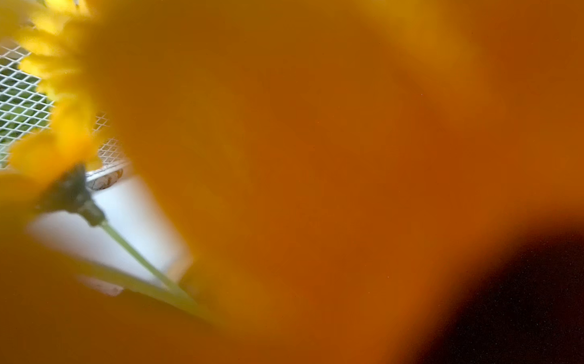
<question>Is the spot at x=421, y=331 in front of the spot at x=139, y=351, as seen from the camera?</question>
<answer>Nope.</answer>
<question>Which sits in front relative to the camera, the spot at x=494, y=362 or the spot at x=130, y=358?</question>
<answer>The spot at x=130, y=358.</answer>
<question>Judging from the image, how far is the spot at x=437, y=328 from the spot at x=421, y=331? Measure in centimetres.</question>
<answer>1.0 centimetres.</answer>
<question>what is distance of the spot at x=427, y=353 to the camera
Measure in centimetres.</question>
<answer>9.3 centimetres.</answer>
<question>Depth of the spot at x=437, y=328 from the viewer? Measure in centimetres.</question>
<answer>9.6 centimetres.</answer>
